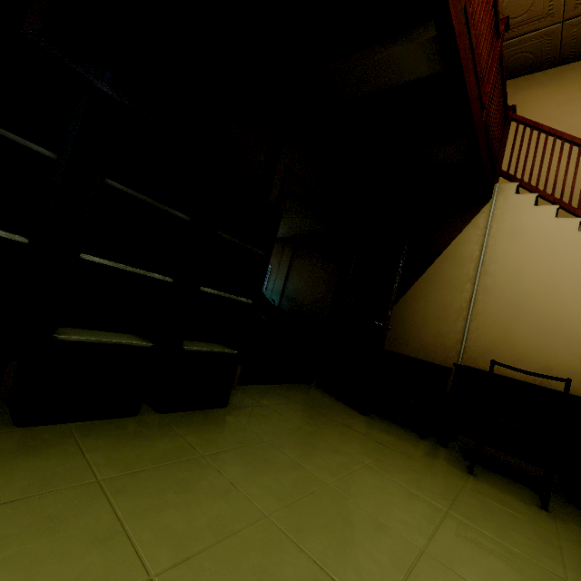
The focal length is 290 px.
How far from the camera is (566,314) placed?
2863 millimetres

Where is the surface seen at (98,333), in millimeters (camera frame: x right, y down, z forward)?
(-1120, 252, 1694)

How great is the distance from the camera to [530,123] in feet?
11.4

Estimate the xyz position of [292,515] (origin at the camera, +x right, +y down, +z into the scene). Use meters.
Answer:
(0.01, 0.99, 1.28)

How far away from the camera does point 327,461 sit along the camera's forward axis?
1866 mm

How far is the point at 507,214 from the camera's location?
337 centimetres

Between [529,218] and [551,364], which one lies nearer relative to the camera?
[551,364]

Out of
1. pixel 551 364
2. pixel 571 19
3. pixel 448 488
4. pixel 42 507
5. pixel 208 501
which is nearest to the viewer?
pixel 42 507

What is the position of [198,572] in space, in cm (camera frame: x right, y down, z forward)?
(-29, 88, 91)

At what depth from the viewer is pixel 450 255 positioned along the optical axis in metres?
3.64

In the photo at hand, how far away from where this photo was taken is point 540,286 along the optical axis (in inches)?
119

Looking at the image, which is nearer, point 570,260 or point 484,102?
point 484,102

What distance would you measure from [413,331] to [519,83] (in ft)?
16.0

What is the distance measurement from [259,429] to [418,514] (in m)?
1.07

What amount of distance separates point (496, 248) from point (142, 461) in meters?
3.89

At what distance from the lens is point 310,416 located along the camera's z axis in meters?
2.66

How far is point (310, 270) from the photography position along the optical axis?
7.17 metres

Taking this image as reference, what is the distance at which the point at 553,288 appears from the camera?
2967 millimetres

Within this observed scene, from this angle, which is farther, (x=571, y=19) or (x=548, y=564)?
(x=571, y=19)

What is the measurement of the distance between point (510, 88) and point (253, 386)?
651cm

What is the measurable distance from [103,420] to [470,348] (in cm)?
351

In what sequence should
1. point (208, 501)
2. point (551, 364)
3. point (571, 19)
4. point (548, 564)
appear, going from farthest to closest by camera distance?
1. point (571, 19)
2. point (551, 364)
3. point (548, 564)
4. point (208, 501)

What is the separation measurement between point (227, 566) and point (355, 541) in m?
0.57
